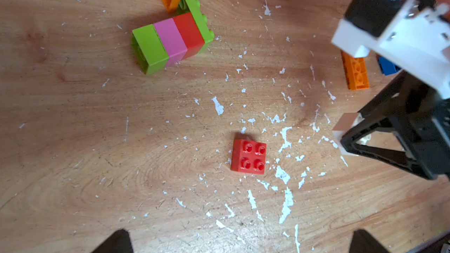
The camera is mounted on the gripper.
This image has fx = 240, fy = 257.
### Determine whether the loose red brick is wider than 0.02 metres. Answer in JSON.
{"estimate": true}

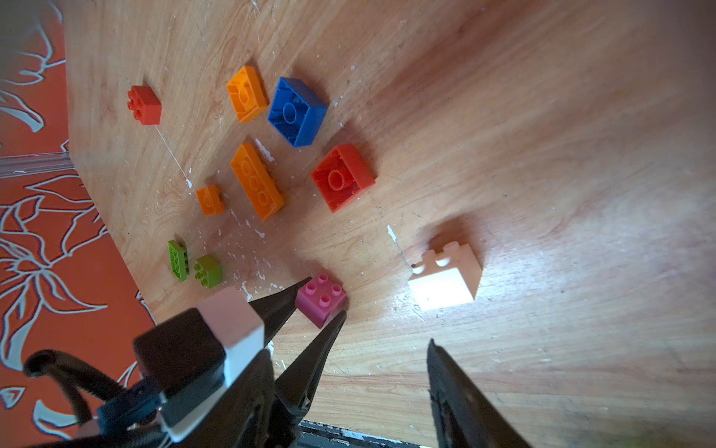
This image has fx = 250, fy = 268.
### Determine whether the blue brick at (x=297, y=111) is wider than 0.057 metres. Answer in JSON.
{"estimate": false}

